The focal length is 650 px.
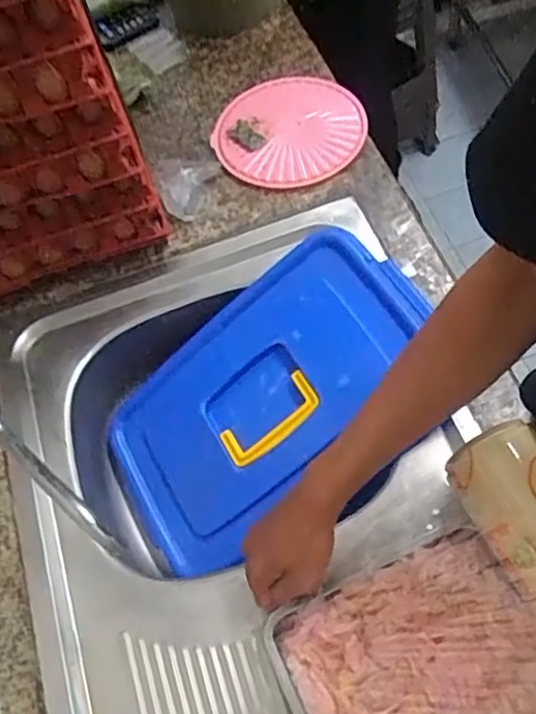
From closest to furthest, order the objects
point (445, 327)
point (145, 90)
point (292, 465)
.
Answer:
point (445, 327) → point (292, 465) → point (145, 90)

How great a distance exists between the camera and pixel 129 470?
79.6 cm

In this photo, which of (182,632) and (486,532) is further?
(182,632)

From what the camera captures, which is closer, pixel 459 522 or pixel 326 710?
pixel 326 710

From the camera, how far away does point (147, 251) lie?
2.795 feet

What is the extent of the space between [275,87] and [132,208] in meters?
0.339

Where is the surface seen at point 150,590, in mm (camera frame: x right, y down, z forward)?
(-118, 237, 645)

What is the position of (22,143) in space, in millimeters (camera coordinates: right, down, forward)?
(-244, -211, 678)

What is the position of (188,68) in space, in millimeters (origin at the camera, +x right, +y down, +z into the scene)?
(-119, -437, 1040)

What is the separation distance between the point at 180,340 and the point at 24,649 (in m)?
0.401

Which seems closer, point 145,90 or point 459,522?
point 459,522

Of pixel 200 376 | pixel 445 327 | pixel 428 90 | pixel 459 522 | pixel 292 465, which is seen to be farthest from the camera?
pixel 428 90

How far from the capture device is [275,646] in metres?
0.581

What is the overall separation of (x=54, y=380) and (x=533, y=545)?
0.565 meters

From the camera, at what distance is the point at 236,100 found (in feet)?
3.153

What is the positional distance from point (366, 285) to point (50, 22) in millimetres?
385

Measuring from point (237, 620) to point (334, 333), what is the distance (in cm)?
32.6

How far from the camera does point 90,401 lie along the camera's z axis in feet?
2.682

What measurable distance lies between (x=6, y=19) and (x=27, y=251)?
27.1 cm

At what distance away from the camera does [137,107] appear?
98.3cm

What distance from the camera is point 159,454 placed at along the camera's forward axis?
783 mm

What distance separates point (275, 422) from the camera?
757mm

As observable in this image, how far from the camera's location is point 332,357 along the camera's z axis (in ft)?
2.407
